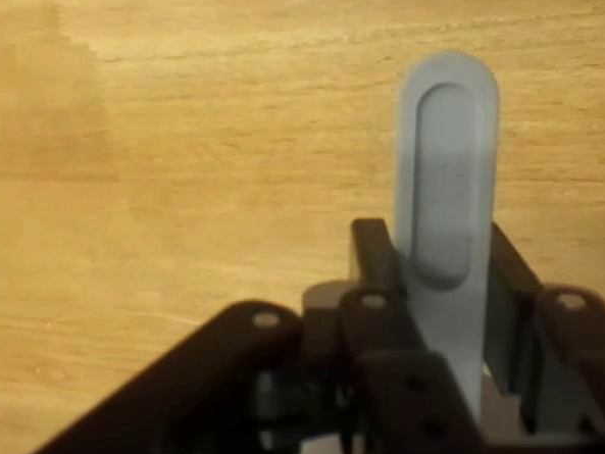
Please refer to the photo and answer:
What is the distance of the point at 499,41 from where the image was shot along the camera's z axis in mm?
322

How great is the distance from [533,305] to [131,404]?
7.0 centimetres

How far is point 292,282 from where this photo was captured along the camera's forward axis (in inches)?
15.65

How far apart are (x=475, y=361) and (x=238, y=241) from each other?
25.7 cm

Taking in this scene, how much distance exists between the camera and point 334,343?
0.411ft

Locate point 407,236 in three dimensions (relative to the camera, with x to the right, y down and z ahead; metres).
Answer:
(0.021, 0.002, 0.148)

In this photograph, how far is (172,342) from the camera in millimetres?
438

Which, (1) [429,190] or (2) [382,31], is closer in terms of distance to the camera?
(1) [429,190]

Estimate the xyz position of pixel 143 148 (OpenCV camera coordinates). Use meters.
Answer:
(-0.085, -0.042, 0.397)

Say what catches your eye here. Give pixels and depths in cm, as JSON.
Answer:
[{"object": "handle", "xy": [448, 168], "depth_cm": 14.5}]

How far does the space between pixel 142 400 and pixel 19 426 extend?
1.471 ft

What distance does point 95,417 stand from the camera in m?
0.10

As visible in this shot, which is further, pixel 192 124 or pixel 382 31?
pixel 192 124

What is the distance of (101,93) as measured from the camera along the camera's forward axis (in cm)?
39.4

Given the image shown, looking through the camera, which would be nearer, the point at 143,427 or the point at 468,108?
the point at 143,427

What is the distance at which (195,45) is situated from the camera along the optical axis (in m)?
0.37

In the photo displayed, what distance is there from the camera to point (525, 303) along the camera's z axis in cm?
13.4

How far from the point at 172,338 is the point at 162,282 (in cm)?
3.5
